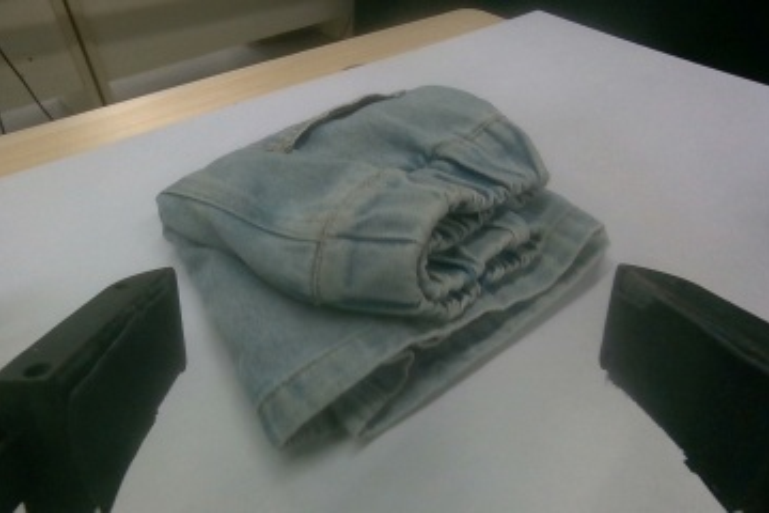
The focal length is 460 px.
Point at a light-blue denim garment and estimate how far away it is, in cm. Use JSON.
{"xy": [381, 244], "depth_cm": 17.4}
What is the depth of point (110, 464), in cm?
6.8
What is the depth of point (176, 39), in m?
1.35
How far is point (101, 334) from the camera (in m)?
0.07
